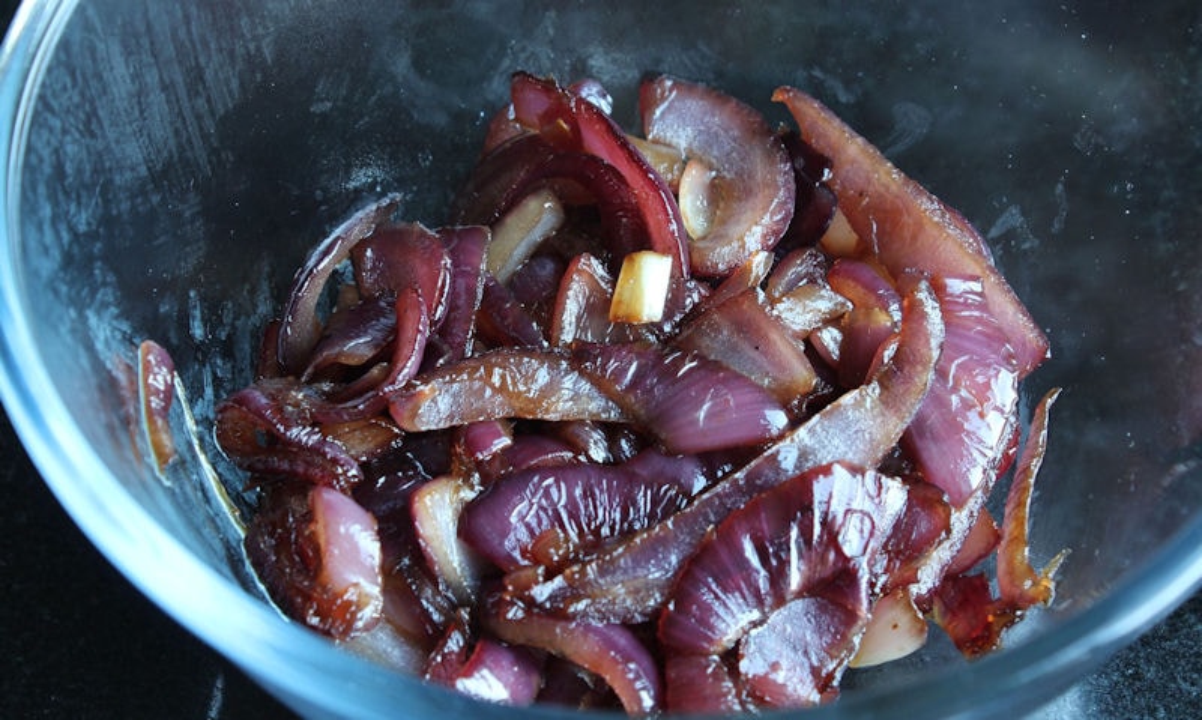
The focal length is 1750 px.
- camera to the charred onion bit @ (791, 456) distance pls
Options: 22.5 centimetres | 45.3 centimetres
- 22.5 centimetres
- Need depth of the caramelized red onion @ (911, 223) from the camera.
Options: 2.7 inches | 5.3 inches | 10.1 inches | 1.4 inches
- 10.1 inches
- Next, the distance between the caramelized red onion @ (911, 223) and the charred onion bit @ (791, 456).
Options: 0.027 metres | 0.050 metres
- 0.050 metres
